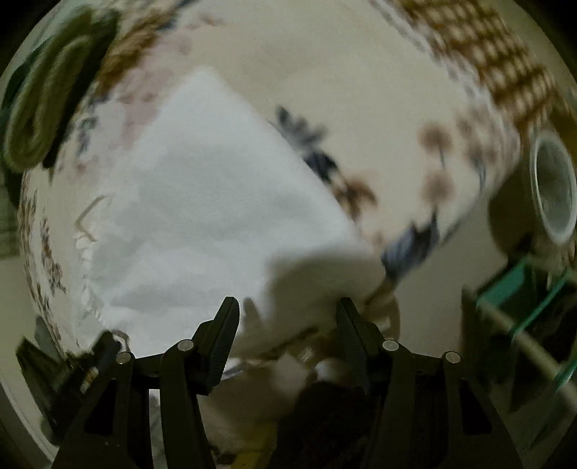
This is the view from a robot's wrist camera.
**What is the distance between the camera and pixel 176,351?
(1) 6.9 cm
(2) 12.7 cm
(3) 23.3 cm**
(1)

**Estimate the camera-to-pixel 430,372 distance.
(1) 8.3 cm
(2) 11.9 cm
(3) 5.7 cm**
(3)

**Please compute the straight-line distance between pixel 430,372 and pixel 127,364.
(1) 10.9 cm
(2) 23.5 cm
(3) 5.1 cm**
(1)

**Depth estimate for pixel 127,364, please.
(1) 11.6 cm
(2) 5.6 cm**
(2)

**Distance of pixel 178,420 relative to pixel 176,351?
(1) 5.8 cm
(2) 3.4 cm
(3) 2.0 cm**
(2)

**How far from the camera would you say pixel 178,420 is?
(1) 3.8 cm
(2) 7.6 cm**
(1)

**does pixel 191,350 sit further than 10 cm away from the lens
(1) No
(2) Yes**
(1)

